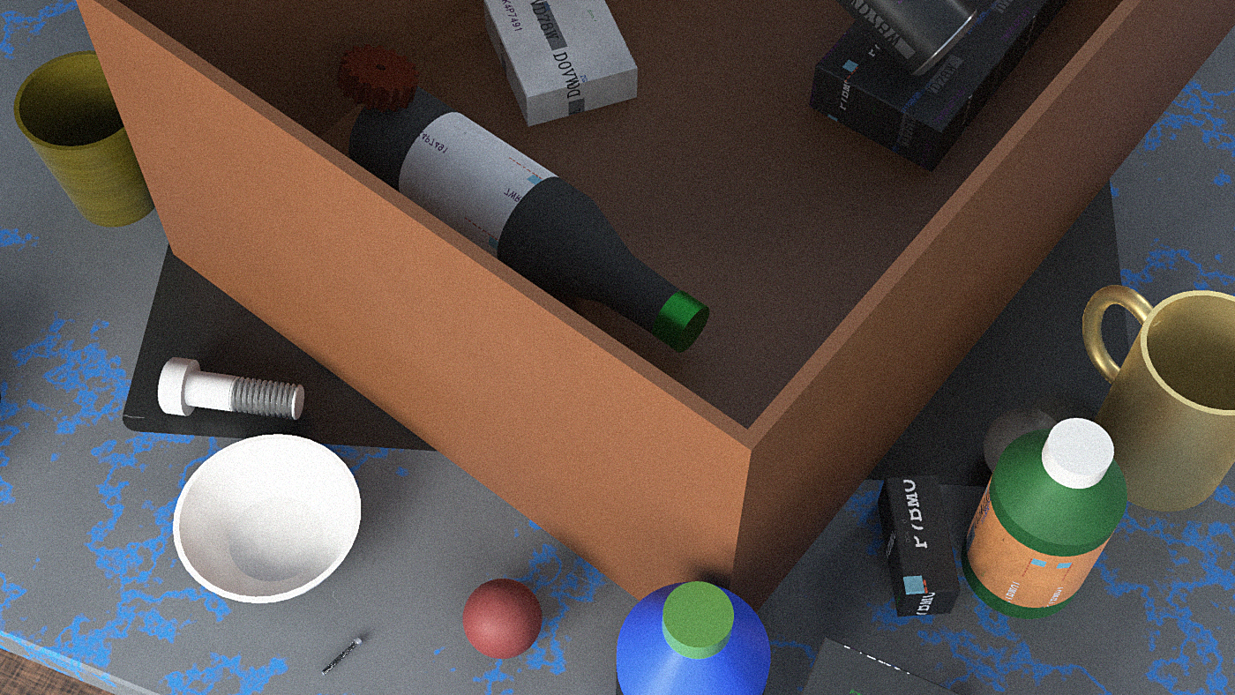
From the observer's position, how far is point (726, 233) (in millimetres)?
964

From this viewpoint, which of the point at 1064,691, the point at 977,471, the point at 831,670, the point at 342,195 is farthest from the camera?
the point at 977,471

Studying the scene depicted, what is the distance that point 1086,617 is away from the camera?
0.839 m

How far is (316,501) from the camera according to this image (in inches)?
34.04

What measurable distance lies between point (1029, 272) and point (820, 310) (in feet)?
0.405

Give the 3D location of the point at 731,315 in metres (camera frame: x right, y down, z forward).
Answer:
(0.065, -0.018, 0.933)

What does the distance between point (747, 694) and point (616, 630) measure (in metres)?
0.138

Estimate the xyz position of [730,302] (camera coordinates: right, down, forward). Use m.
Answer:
(0.065, -0.026, 0.938)

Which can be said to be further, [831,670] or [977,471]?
[977,471]

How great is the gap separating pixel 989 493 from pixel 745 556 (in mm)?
135

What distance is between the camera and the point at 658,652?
27.60 inches

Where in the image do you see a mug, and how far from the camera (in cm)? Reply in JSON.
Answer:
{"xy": [1154, 419], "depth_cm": 81.2}

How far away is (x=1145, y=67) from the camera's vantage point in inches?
34.61

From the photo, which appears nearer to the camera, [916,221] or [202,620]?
[202,620]

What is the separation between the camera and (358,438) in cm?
89.2

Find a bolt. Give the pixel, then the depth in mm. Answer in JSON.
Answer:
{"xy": [224, 392], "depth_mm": 879}

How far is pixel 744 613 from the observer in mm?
723

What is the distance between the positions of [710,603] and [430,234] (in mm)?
198

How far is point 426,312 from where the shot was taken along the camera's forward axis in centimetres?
76.1
